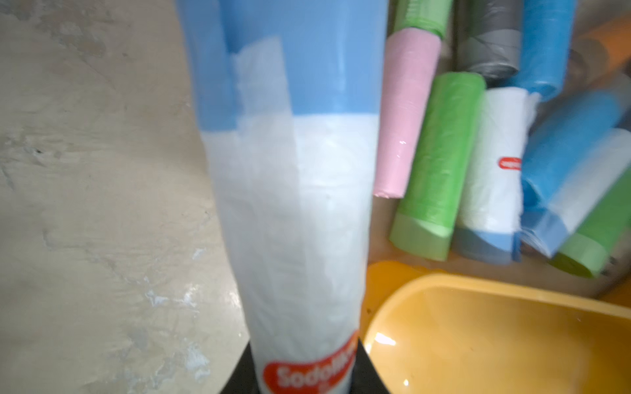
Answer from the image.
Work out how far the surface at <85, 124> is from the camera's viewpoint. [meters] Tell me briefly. The surface at <85, 124> has a depth from the camera of 0.171 m.
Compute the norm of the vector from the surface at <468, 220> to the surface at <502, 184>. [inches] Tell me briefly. The estimated distance from the surface at <502, 184> to the surface at <468, 220> is 1.5 in.
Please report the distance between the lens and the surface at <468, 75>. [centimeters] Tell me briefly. From the viewpoint of this photo, the surface at <468, 75> is 18.2 cm away.
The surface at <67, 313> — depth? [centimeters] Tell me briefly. Relative to the camera, the surface at <67, 313> sits at a depth of 17.8 cm.
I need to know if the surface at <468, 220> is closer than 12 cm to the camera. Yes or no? No.
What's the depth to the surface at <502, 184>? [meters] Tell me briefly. From the lens, the surface at <502, 184> is about 0.193 m away.
